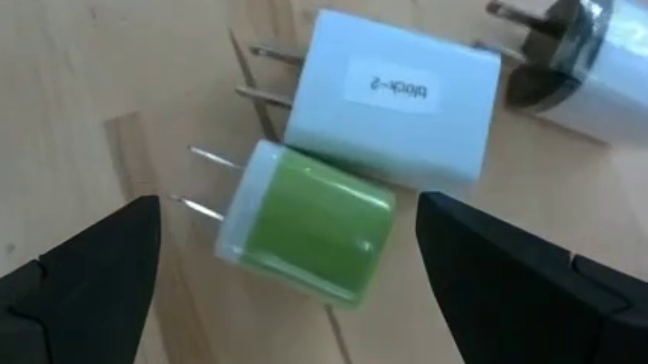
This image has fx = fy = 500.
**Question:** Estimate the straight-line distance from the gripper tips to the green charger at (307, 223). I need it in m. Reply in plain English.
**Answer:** Distance from the claw tips to the green charger at (307, 223) is estimated at 0.003m.

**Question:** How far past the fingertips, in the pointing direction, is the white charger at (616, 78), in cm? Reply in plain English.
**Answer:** Looking down the gripper's axis, the fingertips are behind the white charger at (616, 78) by 1.2cm.

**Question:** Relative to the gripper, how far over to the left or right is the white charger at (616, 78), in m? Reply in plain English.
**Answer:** The left/right gap between the gripper fingers and the white charger at (616, 78) measures 0.071m to the right.

